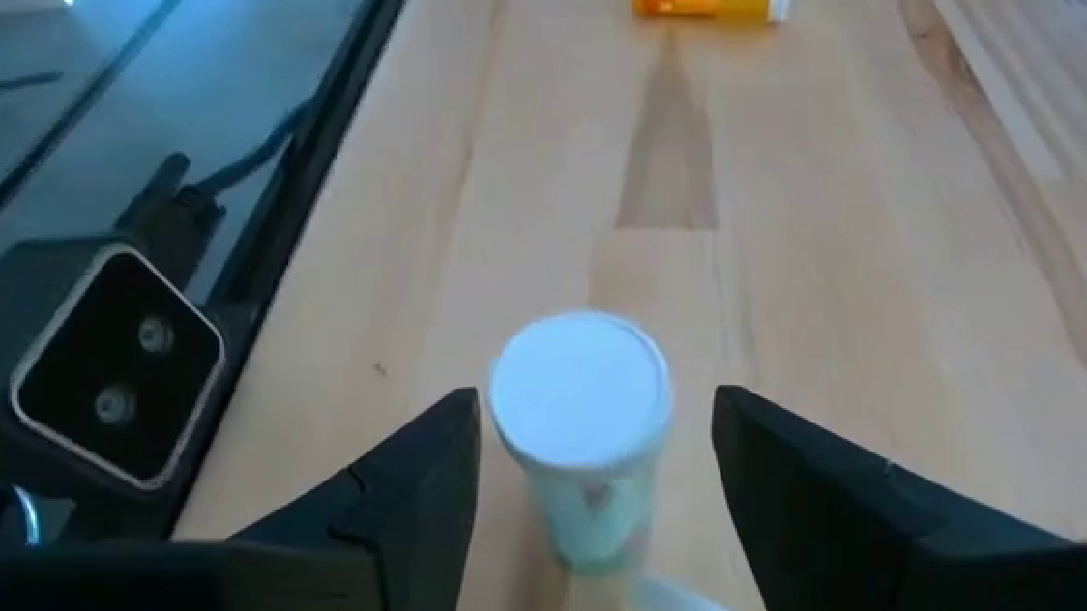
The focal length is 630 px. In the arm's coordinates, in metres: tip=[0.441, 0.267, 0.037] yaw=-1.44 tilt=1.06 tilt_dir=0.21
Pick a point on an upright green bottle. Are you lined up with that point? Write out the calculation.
Upright green bottle: pixel (581, 430)
Spot straight below the gripper: (608, 410)
Error right in the image ≈ -0.004 m
Error up in the image ≈ -0.013 m
Image right, in the arm's axes = (cos(yaw), sin(yaw)) = (cos(-1.44), sin(-1.44)) = (0.130, -0.991)
Image up, in the arm's axes = (-sin(yaw), cos(yaw)) = (0.991, 0.130)
Move = error right × image right + error up × image up = -0.004 × (0.130, -0.991) + (-0.013) × (0.991, 0.130) = (-0.013, 0.002) m
Goal = tip + move = (0.441, 0.267) + (-0.013, 0.002) = (0.428, 0.269) m
Distance to move = √((-0.013)² + 0.002²) = 0.013 m
Lined up (within 0.02 m)? 0.013 < 0.02, so yes
